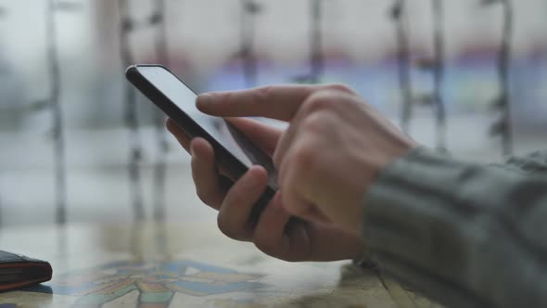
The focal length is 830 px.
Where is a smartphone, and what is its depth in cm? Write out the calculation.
Location: (203, 126)
Edge pixels: (133, 65), (275, 191)
Span in the image = sqrt((275 - 133)^2 + (191 - 65)^2) = 190 px
Actual span ≈ 13.0 cm
Distance from the camera = focal length * actual span / span in the image = 830 * 13.0 / 190 = 56.8 cm
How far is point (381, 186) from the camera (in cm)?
42.1
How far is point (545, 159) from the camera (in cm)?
56.9
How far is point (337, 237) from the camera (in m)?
0.617
